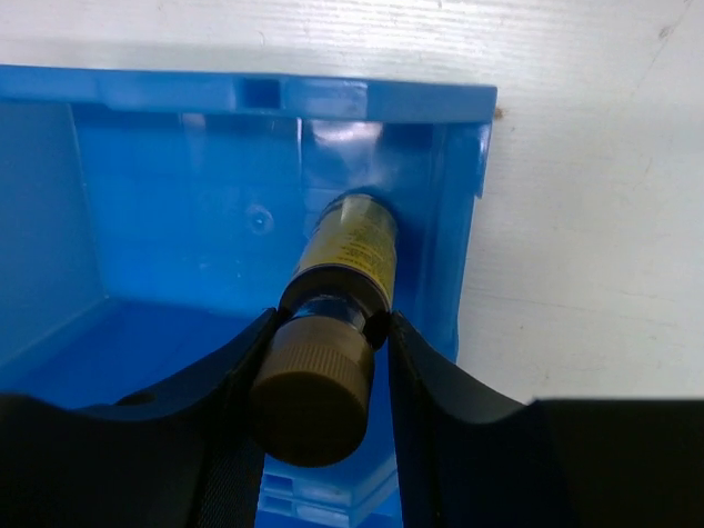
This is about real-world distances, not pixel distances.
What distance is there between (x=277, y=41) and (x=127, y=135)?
101 mm

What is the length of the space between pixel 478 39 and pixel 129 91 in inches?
5.99

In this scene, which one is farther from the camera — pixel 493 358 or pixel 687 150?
pixel 493 358

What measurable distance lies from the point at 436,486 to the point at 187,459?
36 mm

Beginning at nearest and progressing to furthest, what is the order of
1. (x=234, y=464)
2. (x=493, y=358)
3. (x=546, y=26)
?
(x=234, y=464) → (x=546, y=26) → (x=493, y=358)

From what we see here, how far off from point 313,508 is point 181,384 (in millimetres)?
112

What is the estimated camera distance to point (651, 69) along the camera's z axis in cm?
19.0

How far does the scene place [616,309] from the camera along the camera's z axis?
0.232 metres

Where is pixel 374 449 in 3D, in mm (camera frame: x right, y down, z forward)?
(10, 78, 181)

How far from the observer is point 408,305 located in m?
0.250

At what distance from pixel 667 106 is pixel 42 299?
12.96 inches

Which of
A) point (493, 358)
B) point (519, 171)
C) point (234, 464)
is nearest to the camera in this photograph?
point (234, 464)

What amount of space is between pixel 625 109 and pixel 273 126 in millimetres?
168

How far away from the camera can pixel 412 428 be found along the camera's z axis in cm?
8.2

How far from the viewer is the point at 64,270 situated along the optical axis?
251 mm

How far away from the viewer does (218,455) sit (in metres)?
0.078

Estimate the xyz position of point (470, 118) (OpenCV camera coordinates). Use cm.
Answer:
(3.9, -4.8, 14.5)

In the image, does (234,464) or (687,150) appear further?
(687,150)

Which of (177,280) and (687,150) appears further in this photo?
(177,280)

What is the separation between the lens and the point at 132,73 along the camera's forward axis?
0.119m

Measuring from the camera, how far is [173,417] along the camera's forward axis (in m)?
0.061

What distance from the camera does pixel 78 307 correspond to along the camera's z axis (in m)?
0.263

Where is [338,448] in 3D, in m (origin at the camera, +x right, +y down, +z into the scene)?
(-0.003, 0.045, 0.105)
